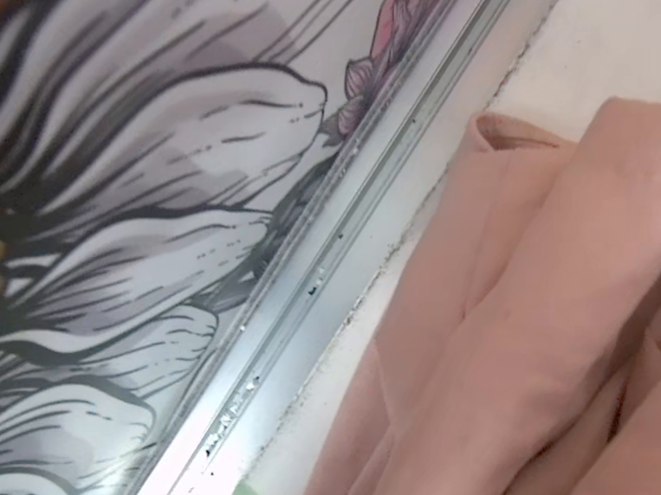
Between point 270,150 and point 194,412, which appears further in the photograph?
point 194,412

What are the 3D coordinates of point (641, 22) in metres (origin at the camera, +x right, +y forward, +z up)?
(0.110, 0.197, 0.076)

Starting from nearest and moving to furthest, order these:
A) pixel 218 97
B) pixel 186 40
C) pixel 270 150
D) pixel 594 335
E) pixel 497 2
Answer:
pixel 594 335, pixel 186 40, pixel 218 97, pixel 270 150, pixel 497 2

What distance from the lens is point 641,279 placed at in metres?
0.110

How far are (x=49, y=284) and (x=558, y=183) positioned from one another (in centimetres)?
11.0

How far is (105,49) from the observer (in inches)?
4.69

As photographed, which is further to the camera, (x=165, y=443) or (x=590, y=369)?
(x=165, y=443)

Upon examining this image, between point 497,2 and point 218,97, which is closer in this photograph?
point 218,97

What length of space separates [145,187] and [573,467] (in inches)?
4.42

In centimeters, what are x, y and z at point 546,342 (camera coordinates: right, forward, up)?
(4.3, 11.1, -1.8)

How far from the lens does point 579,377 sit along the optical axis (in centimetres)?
10.9

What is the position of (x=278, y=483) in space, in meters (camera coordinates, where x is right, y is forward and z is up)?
(-0.017, 0.205, -0.077)

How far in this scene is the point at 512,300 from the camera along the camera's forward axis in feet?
0.381

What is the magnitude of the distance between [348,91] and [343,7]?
0.134 feet

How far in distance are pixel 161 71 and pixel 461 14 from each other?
154 mm

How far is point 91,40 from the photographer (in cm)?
11.5

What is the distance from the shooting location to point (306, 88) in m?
0.191

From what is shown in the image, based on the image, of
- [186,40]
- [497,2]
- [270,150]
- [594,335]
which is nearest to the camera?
[594,335]

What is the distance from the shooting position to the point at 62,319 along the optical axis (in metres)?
0.154

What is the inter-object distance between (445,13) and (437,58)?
1.7 cm

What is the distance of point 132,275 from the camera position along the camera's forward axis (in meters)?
0.169

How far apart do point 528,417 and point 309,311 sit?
15.0 centimetres

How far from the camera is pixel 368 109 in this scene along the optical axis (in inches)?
9.71
